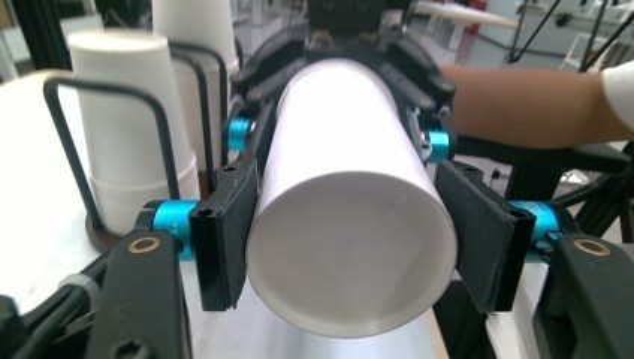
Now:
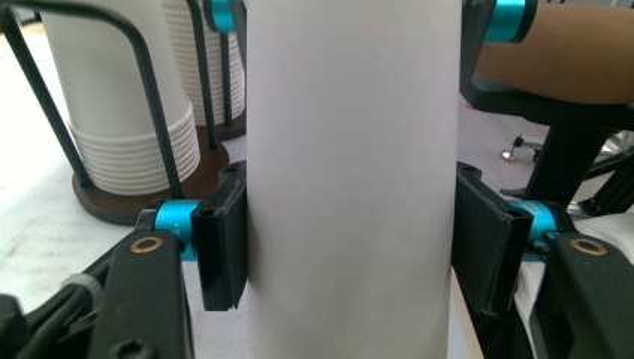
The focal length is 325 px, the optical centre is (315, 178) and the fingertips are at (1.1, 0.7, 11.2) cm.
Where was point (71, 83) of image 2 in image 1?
[95, 143]
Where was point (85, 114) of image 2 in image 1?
[105, 167]
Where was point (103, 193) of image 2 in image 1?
[114, 236]
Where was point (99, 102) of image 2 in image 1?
[119, 157]
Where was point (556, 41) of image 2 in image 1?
[498, 101]
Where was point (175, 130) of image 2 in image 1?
[183, 178]
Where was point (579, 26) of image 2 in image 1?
[518, 88]
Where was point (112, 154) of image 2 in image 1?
[125, 201]
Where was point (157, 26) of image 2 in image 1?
[173, 97]
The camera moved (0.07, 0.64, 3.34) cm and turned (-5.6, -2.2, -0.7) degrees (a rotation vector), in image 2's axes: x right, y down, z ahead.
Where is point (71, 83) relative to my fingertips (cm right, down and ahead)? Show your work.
Match in image 1: (95, 143)
Lens distortion: small
Without the rotation = (95, 143) rotated by (5.6, 2.2, 0.7) degrees = (110, 109)
Parallax in x = 110 − 71 = 39 px
Pixels from centre = 110 − 315 = -205 px
Depth = (focal length × move right − pixels from centre × move ahead) / parallax = (325 × 0.07 − (-205) × 3.34) / 39 = (22.75 − (-684.7)) / 39 = 707.45 / 39 = 18.1 cm
Right of the camera ≈ -13.8 cm
Down from the camera ≈ -5.4 cm
Offset = (right, down, depth) − fingertips = (-13.8, -5.4, 18.1) − (1.1, 0.7, 11.2) = (-14.9, -6.1, 6.9) cm
Would the fingertips close on that exact spot? no
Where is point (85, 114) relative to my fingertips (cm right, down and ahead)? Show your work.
Match in image 1: (105, 167)
Lens distortion: small
Without the rotation = (105, 167) rotated by (5.6, 2.2, 0.7) degrees = (121, 133)
Parallax in x = 121 − 85 = 36 px
Pixels from centre = 121 − 315 = -194 px
Depth = (focal length × move right − pixels from centre × move ahead) / parallax = (325 × 0.07 − (-194) × 3.34) / 36 = (22.75 − (-647.96)) / 36 = 670.71 / 36 = 18.6 cm
Right of the camera = (x − centre x) × depth / focal length = (85 − 315) × 18.6 / 325 = -13.2 cm
Down from the camera = (y − centre y) × depth / focal length = (114 − 178) × 18.6 / 325 = -3.7 cm
Offset = (right, down, depth) − fingertips = (-13.2, -3.7, 18.6) − (1.1, 0.7, 11.2) = (-14.3, -4.4, 7.4) cm
Would the fingertips close on that exact spot? no
